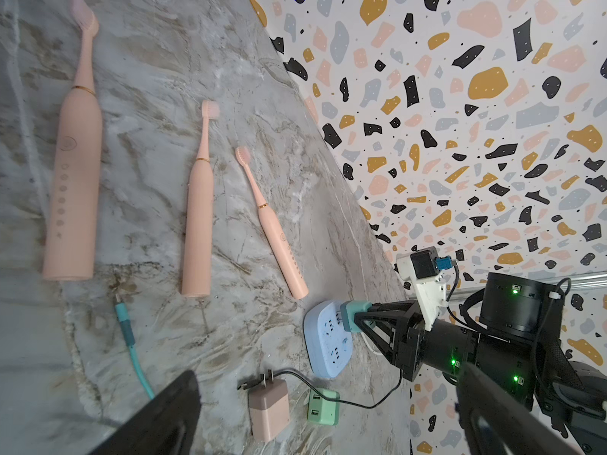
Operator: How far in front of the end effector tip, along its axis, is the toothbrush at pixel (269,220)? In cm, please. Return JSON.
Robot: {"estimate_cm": 25.5}
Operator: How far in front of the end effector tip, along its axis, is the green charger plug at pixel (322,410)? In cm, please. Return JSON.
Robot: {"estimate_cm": 15.0}
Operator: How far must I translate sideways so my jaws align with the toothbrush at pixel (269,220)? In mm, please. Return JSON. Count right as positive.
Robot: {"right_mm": -74}
